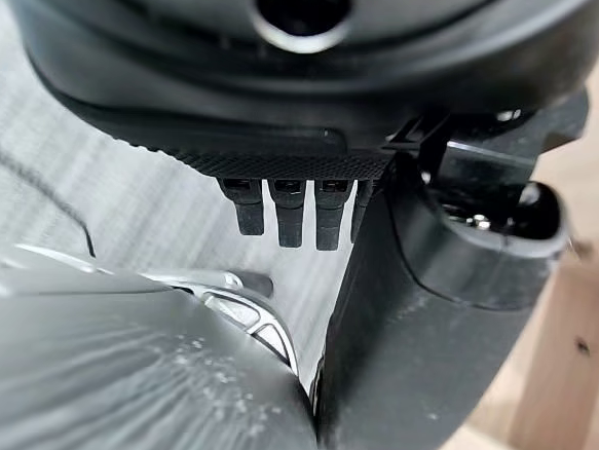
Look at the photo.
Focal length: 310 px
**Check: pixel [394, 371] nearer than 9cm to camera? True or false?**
true

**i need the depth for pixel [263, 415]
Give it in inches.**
3.2in

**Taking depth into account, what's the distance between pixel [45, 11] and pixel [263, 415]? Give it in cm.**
9.2cm

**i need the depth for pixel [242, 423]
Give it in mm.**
77mm

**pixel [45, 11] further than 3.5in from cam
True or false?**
false

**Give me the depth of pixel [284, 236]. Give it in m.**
0.194m

